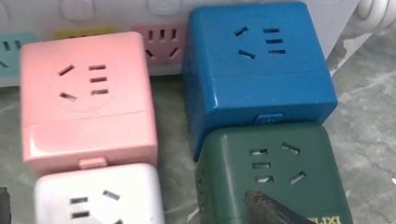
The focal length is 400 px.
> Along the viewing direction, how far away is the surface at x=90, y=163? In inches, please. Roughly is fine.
Its depth is about 7 inches.
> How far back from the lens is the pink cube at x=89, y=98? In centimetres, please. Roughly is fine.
Somewhere near 18 centimetres.
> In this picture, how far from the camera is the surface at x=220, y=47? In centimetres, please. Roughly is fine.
Looks like 19 centimetres.
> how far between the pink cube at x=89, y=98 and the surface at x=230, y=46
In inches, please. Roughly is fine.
Somewhere around 3 inches.
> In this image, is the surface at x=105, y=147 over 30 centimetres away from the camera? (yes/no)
No
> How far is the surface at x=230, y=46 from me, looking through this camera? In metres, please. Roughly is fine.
The surface at x=230, y=46 sits about 0.19 metres away.
